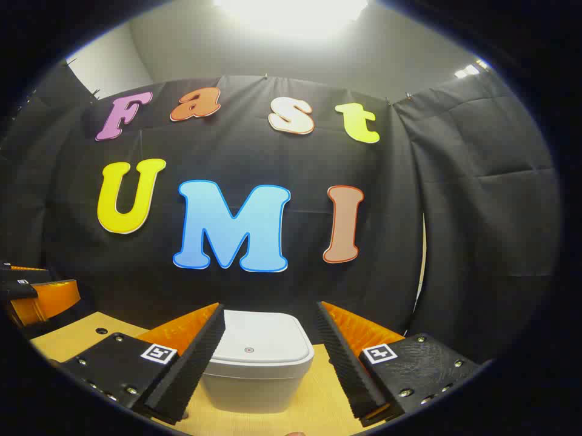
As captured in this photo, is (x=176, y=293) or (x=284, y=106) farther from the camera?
(x=284, y=106)

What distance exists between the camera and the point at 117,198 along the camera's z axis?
47.1 centimetres

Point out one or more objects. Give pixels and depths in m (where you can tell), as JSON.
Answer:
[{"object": "table", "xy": [70, 338]}, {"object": "white bin", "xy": [257, 360], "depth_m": 0.209}]

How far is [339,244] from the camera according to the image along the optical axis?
0.64 meters

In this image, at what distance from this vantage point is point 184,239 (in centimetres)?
50.3

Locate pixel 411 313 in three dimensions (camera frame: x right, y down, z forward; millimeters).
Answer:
(524, 443, 598)

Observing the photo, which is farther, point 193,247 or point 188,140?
point 188,140

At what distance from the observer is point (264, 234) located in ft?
1.83

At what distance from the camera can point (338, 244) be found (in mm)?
636

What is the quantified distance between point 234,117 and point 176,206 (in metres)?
0.43

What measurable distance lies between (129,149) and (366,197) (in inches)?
36.74

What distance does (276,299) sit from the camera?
571 mm

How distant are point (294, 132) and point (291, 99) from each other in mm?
232

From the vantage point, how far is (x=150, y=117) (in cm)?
54.1

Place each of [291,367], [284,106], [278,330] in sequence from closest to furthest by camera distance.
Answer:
[291,367]
[278,330]
[284,106]

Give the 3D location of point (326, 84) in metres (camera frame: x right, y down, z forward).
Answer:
(0.209, -0.786, 0.767)

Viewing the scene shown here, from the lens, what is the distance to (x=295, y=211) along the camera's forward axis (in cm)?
60.3

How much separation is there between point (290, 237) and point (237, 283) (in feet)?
0.74
